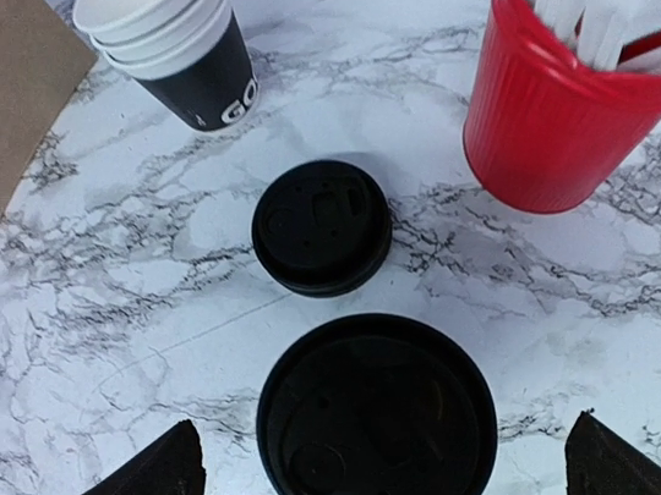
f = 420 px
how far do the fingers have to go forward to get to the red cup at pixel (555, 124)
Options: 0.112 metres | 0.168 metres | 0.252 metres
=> 0.112 metres
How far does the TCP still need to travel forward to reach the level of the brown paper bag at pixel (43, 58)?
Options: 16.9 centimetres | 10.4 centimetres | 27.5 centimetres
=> 27.5 centimetres
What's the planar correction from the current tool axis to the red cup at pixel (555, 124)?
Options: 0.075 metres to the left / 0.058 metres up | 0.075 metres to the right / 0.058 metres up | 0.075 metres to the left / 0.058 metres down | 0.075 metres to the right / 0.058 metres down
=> 0.075 metres to the right / 0.058 metres up
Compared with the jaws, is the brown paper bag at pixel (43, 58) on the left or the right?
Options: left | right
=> left
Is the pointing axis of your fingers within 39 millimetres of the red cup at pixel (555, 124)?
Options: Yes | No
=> No
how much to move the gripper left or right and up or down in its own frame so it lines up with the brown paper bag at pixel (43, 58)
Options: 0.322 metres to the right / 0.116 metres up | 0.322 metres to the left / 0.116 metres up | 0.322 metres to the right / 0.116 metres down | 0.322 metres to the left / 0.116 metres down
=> 0.322 metres to the left / 0.116 metres up
